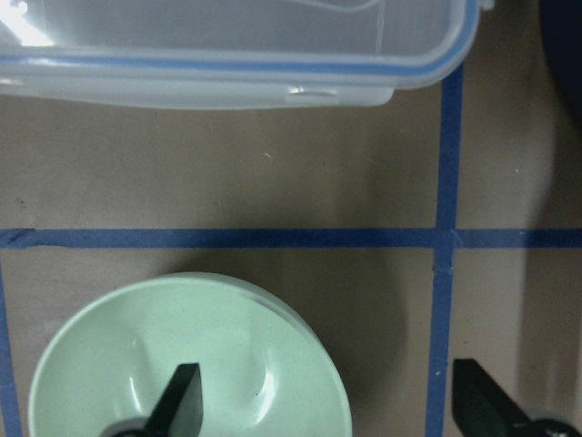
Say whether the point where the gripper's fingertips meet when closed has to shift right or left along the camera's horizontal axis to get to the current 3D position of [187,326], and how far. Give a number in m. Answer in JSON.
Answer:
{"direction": "left", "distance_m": 0.067}

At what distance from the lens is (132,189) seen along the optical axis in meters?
0.214

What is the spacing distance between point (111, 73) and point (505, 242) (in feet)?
0.629

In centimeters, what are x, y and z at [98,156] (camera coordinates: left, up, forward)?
(9.7, 3.1, 21.2)

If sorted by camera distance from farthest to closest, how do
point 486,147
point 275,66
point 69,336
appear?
point 486,147 > point 69,336 > point 275,66

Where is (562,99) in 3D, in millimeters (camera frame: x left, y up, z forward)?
(-129, 57, 201)

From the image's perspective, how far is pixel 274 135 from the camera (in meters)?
0.208

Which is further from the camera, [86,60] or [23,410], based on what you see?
[23,410]

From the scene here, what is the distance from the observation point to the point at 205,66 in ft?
0.425

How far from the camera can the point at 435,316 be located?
0.221 m

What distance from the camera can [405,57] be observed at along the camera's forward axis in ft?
0.422

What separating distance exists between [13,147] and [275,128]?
0.132m

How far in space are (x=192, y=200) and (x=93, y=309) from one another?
7.0cm

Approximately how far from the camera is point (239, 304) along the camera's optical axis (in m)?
0.215

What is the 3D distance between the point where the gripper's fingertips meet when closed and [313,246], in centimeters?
7.1

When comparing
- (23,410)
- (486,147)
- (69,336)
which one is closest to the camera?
(69,336)

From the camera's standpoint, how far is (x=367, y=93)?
0.135 meters

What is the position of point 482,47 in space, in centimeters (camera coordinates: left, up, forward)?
(-8.9, 8.0, 19.8)

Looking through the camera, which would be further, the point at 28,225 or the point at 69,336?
the point at 28,225

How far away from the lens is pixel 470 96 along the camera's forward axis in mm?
202

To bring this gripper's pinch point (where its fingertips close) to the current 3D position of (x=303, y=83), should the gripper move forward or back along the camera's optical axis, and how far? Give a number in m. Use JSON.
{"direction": "back", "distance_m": 0.028}

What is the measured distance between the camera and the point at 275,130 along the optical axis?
0.208m

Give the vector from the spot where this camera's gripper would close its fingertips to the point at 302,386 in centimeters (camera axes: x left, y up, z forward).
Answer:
(0.7, -2.5, 4.8)

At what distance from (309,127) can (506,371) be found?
166 mm

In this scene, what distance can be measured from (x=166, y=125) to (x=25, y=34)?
0.079 metres

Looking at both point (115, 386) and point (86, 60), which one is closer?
point (86, 60)

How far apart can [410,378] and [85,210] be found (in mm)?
192
